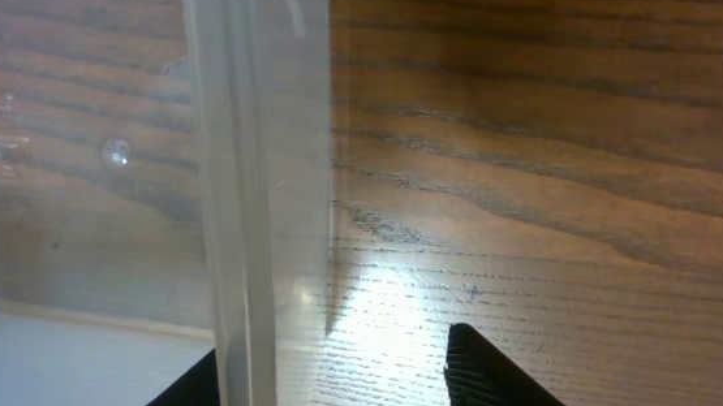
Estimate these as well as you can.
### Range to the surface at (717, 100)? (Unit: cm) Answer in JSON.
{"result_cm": 12.9}

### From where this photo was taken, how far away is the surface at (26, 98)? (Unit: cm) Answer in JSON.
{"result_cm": 16.9}

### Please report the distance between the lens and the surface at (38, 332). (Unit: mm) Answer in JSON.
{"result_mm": 205}

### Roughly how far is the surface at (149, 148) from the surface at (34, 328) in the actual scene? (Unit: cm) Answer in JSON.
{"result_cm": 12.1}

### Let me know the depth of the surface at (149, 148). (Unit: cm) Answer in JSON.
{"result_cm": 16.6}

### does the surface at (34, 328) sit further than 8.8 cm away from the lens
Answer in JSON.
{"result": true}

